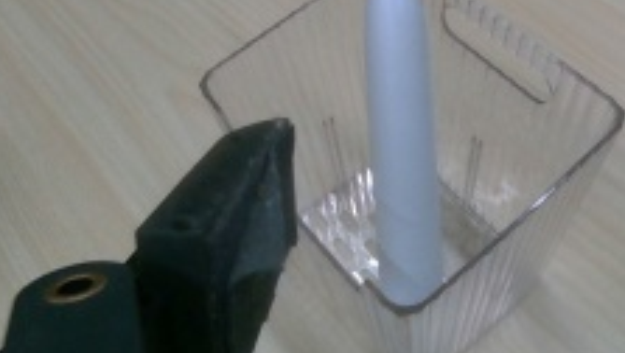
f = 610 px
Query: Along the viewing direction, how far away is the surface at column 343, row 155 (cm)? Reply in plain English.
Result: Maybe 28.6 cm.
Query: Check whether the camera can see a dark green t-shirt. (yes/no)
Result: No.
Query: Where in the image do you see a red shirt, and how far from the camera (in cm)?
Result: I can't find the red shirt in this picture.
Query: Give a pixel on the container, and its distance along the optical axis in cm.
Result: column 531, row 147, 21.7 cm
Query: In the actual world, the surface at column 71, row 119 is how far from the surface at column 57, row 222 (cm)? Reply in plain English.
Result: Approximately 6.4 cm.
